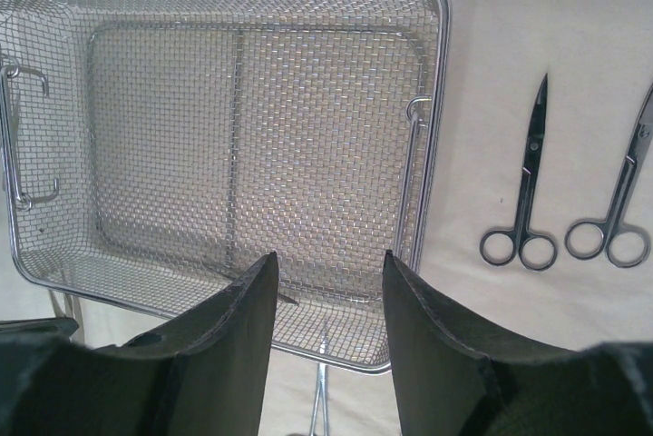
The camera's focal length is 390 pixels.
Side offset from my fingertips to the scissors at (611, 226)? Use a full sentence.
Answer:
Compared with the fingertips, the scissors at (611, 226) sits off to the side by 19.2 centimeters to the right.
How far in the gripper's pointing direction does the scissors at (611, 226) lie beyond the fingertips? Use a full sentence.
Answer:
For the fingertips to be even with the scissors at (611, 226), the arm must advance 8.1 centimeters.
